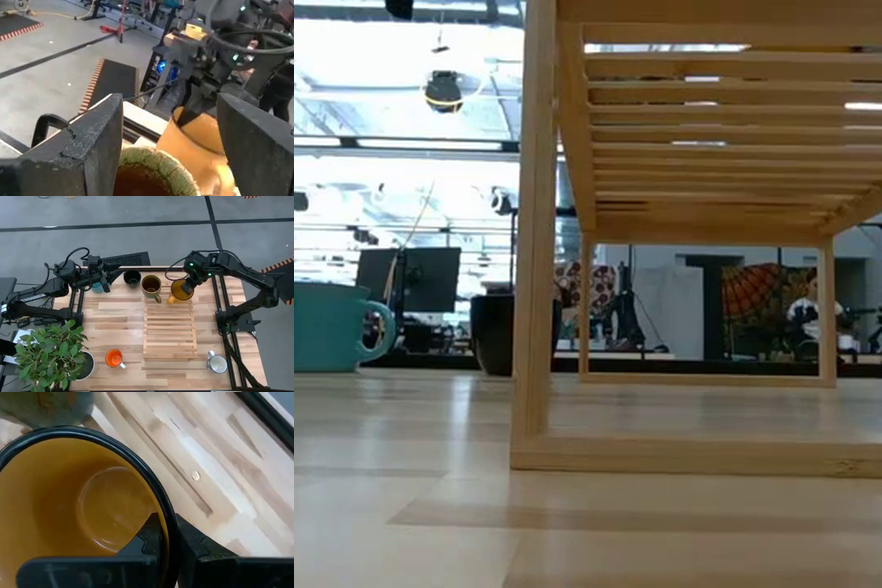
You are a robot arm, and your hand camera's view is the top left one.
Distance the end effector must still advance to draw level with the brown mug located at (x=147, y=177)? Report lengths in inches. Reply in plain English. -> The fingertips would draw level with the brown mug located at (x=147, y=177) after a forward move of 5.9 inches.
